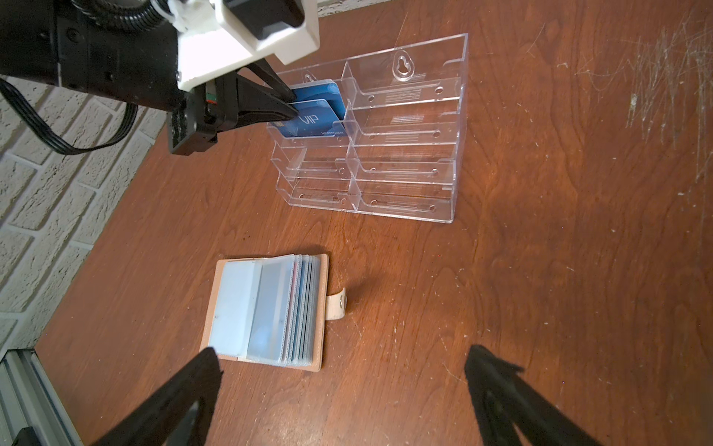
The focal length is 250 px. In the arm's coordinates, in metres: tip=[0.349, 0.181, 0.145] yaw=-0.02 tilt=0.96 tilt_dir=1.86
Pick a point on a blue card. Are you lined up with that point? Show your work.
Blue card: at (313, 123)
Spot straight below the gripper: (411, 352)
Offset right in the image ≈ -0.069 m
Offset up in the image ≈ 0.204 m
Image right, in the arm's axes = (cos(yaw), sin(yaw)) = (cos(-0.02), sin(-0.02)) = (1.000, -0.020)
Image up, in the arm's axes = (-sin(yaw), cos(yaw)) = (0.020, 1.000)
Move = offset right * image right + offset up * image up = -0.069 * (1.000, -0.020) + 0.204 * (0.020, 1.000) = (-0.065, 0.205) m
Target = tip + move = (0.349, 0.181) + (-0.065, 0.205) = (0.284, 0.386) m
Distance to move = sqrt((-0.065)^2 + 0.205^2) = 0.215 m
Lined up (within 0.02 m)? 0.215 >= 0.02, so no
